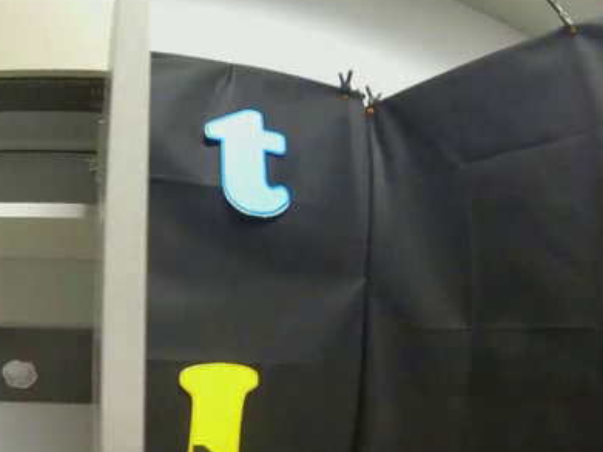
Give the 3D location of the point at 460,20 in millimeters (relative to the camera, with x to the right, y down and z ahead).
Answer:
(729, -980, 1880)

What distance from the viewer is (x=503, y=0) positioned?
1907 millimetres

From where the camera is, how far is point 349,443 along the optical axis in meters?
0.977

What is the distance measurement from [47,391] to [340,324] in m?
0.632

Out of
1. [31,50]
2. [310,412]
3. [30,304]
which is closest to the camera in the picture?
[31,50]

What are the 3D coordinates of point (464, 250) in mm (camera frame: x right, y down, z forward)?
(334, 45, 969)

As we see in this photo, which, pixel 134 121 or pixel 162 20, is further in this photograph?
pixel 162 20

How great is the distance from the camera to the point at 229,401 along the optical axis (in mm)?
857

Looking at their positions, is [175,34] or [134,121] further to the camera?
[175,34]

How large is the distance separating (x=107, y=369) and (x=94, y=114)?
1.495ft

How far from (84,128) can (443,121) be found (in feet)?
2.681

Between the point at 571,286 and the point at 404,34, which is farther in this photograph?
the point at 404,34

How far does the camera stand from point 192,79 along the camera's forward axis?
1055 mm

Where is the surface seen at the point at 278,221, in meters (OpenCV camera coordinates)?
(-0.047, -0.011, 1.028)

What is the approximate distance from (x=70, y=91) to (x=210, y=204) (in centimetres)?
51.8

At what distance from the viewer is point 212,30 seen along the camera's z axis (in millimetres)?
1185

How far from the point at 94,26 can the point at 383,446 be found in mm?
978

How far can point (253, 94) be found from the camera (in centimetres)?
113.0

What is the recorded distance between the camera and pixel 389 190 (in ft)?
3.882

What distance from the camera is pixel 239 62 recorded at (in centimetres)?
118.1

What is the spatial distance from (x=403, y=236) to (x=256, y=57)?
2.014 feet

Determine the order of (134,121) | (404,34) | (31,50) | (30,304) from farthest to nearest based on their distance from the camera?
1. (404,34)
2. (30,304)
3. (31,50)
4. (134,121)

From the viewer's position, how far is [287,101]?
3.867ft
